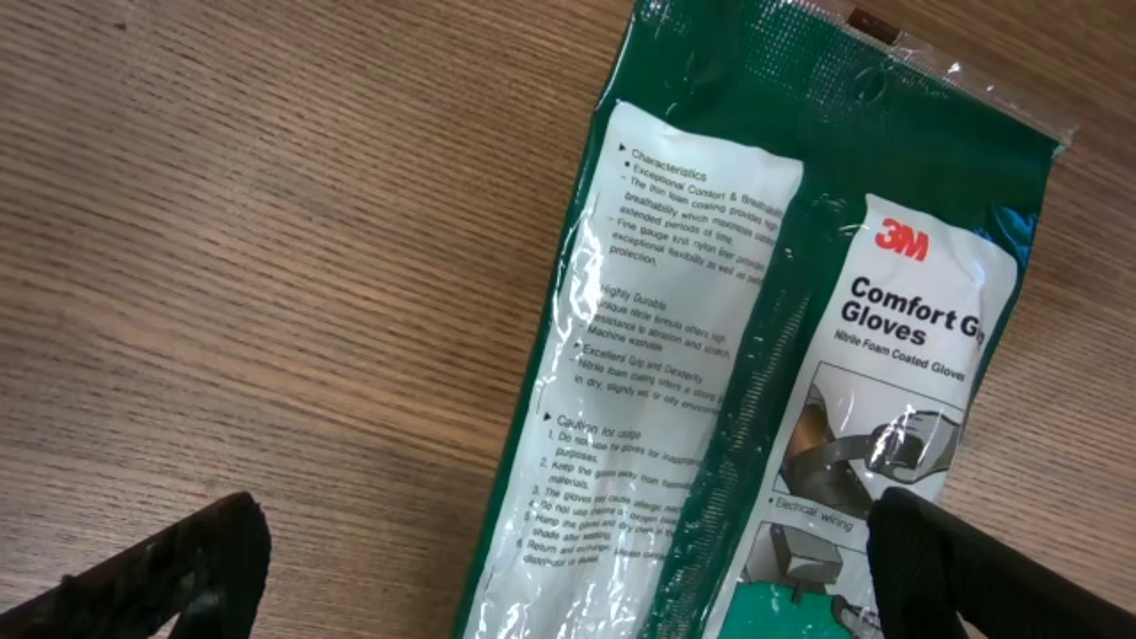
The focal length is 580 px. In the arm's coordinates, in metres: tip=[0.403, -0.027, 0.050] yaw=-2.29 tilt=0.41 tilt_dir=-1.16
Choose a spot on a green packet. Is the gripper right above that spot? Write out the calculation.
Green packet: at (806, 206)
Where the gripper would land: (532, 441)
Gap right in the picture: about 0.073 m
Gap up in the picture: about 0.058 m
Picture right, in the arm's axes = (cos(yaw), sin(yaw)) = (cos(-2.29), sin(-2.29)) = (-0.659, -0.752)
Picture up, in the arm's axes = (-sin(yaw), cos(yaw)) = (0.752, -0.659)
Move = gap right * picture right + gap up * picture up = 0.073 * (-0.659, -0.752) + 0.058 * (0.752, -0.659) = (-0.004, -0.093) m
Goal = tip + move = (0.403, -0.027) + (-0.004, -0.093) = (0.399, -0.120) m
Length of the move = sqrt((-0.004)^2 + (-0.093)^2) = 0.093 m
Lined up (within 0.02 m)? 0.093 >= 0.02, so no
